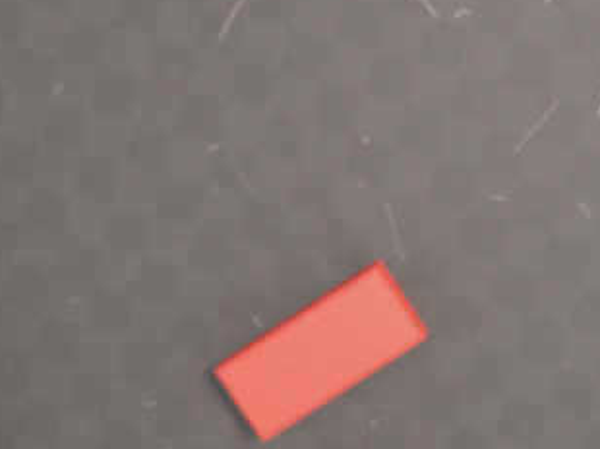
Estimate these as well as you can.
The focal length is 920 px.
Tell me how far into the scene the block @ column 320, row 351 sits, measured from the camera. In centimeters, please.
22.5 cm
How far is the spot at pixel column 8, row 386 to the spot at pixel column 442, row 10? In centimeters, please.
14.8 cm
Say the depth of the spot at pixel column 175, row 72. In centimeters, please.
23.3 cm
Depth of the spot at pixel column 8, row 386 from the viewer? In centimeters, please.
24.9 cm
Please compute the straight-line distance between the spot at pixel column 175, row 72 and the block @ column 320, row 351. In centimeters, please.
7.8 cm
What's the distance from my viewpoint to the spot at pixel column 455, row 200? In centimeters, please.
22.7 cm
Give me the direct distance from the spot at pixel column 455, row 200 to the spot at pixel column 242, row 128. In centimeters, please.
5.7 cm
